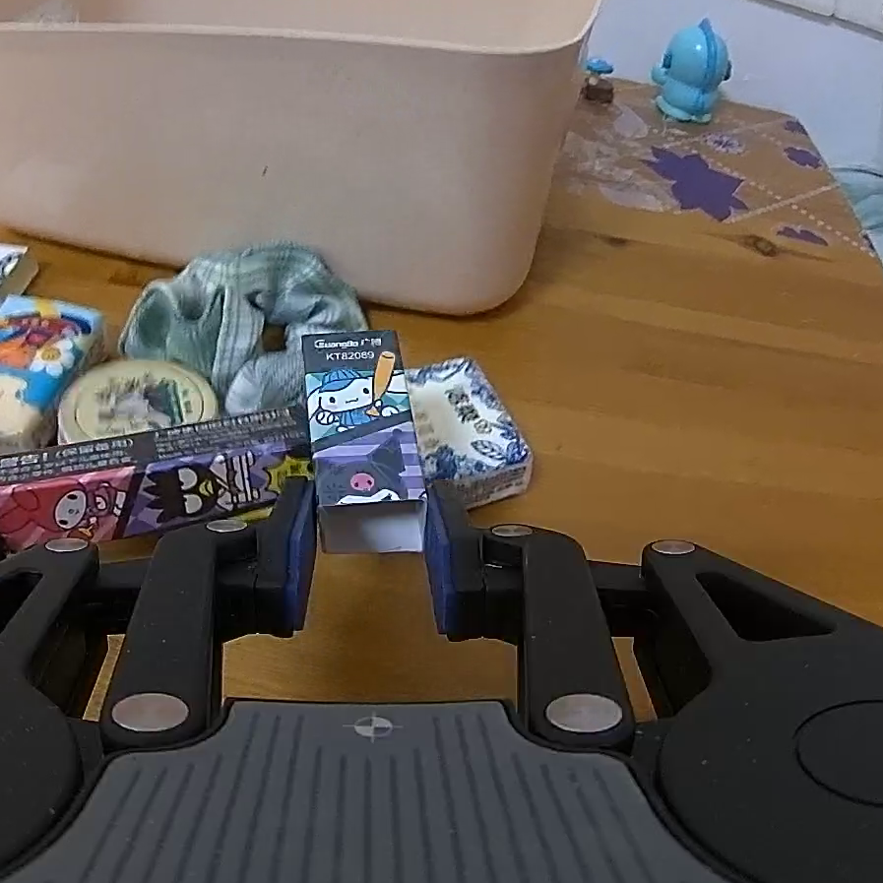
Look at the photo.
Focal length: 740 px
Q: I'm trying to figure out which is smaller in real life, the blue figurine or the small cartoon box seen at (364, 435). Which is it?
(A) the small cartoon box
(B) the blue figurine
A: (A)
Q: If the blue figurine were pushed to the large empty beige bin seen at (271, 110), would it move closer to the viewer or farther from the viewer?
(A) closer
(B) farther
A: (A)
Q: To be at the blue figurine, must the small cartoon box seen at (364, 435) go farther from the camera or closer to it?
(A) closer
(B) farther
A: (B)
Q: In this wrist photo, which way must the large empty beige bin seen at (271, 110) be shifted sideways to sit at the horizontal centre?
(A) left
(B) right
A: (B)
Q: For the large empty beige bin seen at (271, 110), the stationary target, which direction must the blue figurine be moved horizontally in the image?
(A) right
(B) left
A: (B)
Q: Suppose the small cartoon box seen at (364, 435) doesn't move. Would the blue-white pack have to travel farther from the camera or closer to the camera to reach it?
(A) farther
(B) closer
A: (B)
